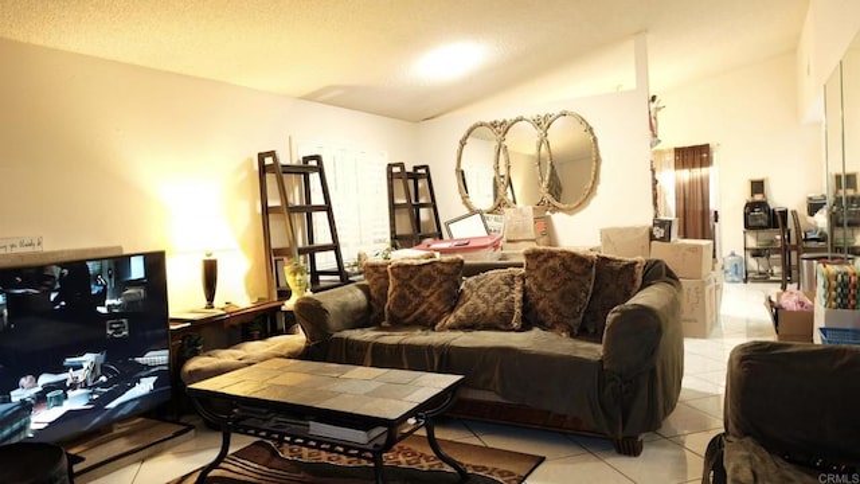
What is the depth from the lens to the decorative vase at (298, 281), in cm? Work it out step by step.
Opposite edges: (291, 262), (294, 304)
True span parallel to the image plane ~ 29.3 cm
Apparent span = sqrt((294 - 291)**2 + (304 - 262)**2) = 42 px
Focal length ~ 570 px
Depth = focal length * true span / apparent span = 570 * 29.3 / 42 = 397.6 cm
